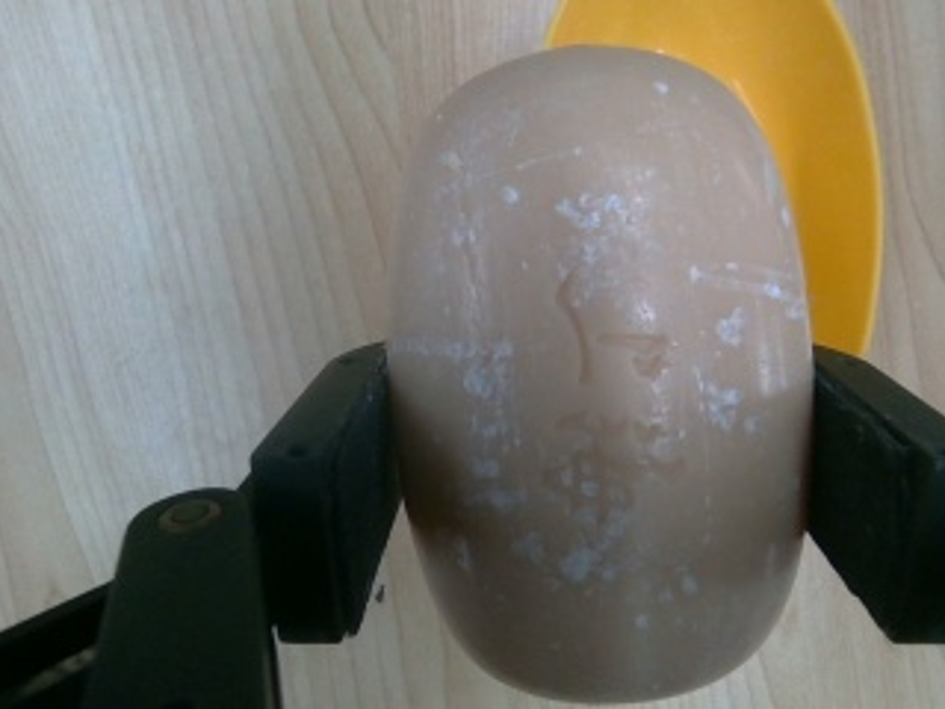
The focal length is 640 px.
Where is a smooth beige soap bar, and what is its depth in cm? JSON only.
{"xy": [600, 364], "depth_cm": 6.6}
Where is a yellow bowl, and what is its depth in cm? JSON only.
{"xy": [772, 45], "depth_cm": 13.8}
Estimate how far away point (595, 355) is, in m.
0.066
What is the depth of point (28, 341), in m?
0.185
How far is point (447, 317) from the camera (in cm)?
7.0
